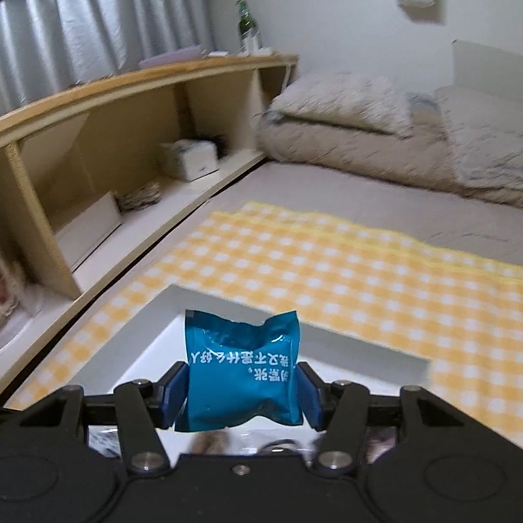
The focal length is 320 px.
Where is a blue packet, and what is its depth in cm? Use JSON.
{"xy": [240, 364], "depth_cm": 13.0}
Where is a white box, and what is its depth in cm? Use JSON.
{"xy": [80, 228], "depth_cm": 50.4}
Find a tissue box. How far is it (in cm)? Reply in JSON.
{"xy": [188, 160], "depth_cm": 70.6}
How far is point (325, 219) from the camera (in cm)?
56.2
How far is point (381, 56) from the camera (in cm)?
78.9
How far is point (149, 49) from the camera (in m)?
0.765
